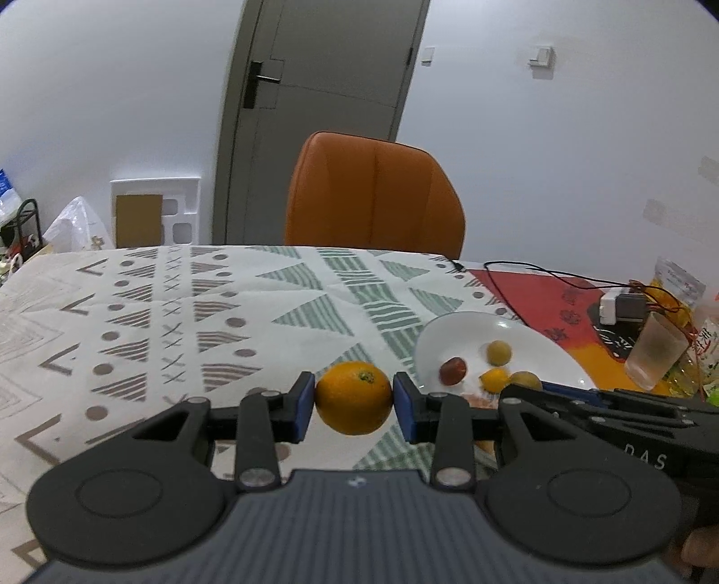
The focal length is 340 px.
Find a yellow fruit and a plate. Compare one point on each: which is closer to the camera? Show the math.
Yellow fruit: pixel (353, 396), depth ≈ 13.1 cm
Plate: pixel (463, 335), depth ≈ 33.5 cm
Compare the depths: 13.1 < 33.5
Closer: yellow fruit
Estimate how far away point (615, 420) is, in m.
0.105
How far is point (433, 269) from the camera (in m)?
0.523
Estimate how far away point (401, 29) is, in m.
1.303
